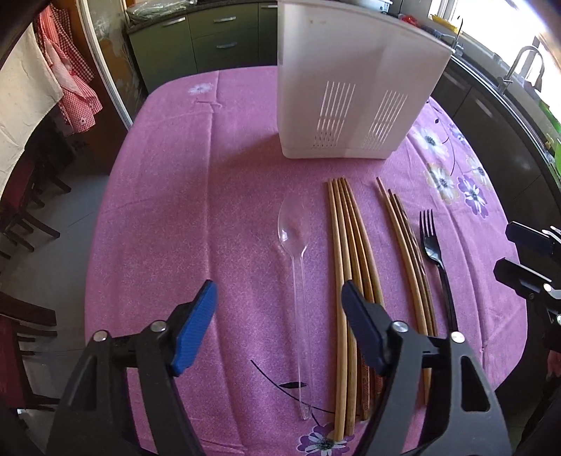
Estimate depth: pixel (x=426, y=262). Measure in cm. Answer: 17.7 centimetres.
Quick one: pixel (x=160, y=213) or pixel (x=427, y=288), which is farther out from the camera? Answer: Pixel (x=160, y=213).
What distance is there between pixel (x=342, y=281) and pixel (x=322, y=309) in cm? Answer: 2.8 centimetres.
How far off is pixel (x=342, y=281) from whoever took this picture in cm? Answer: 16.5 centimetres.
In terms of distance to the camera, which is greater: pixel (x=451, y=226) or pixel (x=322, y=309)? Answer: Pixel (x=451, y=226).
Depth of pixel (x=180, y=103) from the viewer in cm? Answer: 26.7 centimetres.
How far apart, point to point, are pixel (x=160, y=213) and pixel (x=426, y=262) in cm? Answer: 26.7 centimetres.
